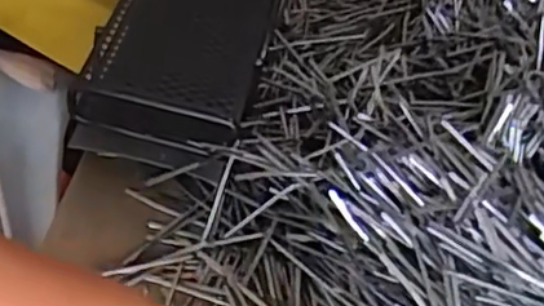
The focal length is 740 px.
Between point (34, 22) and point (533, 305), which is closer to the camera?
point (533, 305)

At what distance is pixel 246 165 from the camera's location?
64.0cm

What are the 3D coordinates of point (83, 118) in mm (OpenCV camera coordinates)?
(-164, -30, 629)

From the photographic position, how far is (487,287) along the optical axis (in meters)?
0.524

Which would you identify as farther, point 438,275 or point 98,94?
point 98,94

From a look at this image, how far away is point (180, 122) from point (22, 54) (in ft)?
1.153

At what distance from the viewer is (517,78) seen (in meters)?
0.689

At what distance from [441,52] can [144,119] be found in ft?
1.032

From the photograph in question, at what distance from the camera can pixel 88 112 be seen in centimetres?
62.5

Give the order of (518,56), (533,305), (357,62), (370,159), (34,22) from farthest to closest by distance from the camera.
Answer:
(34,22)
(357,62)
(518,56)
(370,159)
(533,305)

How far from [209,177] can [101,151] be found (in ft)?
0.330

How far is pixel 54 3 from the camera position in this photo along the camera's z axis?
0.898 m

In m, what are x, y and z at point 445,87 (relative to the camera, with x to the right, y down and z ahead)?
(0.157, -0.061, 0.709)

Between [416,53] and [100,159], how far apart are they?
346 mm

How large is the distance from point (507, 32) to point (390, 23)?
0.155m

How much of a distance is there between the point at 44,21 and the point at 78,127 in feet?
1.139

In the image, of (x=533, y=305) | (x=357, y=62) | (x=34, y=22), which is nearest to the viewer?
(x=533, y=305)

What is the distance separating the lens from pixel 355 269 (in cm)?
58.5

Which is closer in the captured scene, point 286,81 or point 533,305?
point 533,305

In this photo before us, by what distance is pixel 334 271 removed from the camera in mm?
597

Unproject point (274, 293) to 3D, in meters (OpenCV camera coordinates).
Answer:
(0.001, 0.111, 0.592)

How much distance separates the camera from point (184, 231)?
25.14 inches

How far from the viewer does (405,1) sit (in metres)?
0.891
